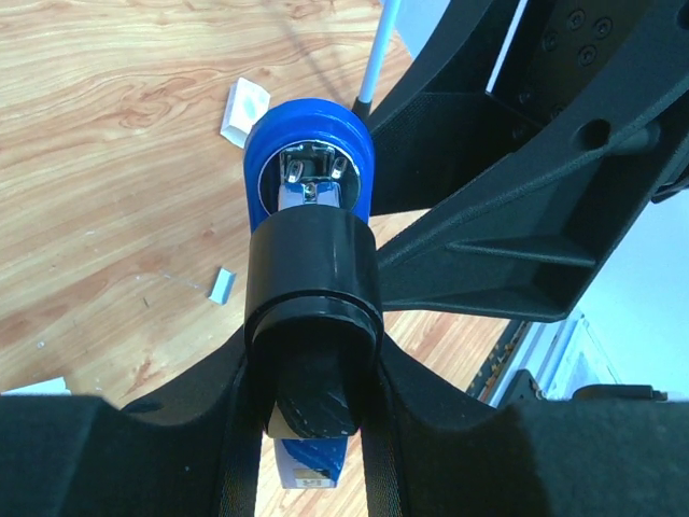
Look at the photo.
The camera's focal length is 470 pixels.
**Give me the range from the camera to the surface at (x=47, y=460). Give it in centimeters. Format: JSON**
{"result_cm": 3.1}

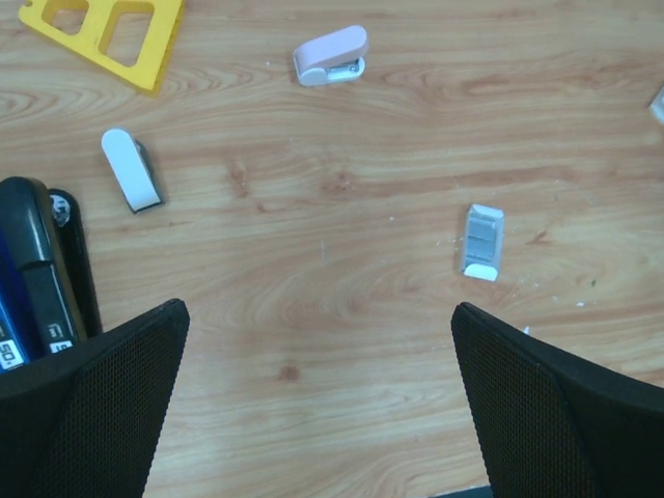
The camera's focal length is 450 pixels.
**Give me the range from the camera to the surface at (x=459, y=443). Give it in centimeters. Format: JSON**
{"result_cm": 37.7}

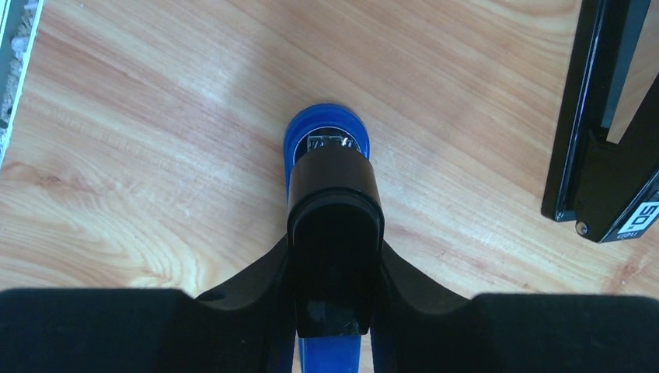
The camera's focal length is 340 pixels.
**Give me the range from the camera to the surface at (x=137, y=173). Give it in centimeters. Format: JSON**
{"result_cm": 14.3}

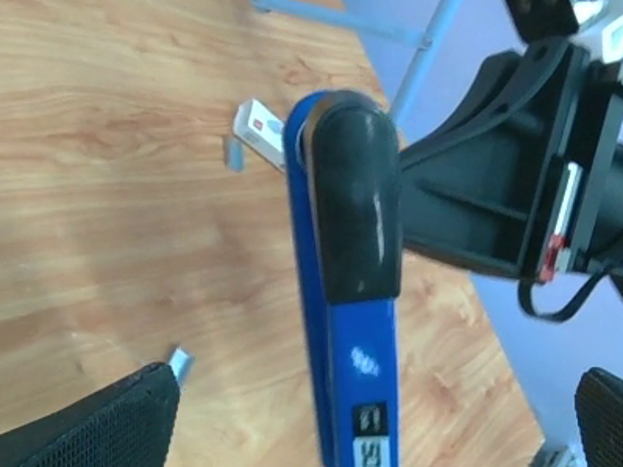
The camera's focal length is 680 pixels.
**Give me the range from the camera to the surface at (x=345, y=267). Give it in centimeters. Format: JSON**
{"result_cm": 21.7}

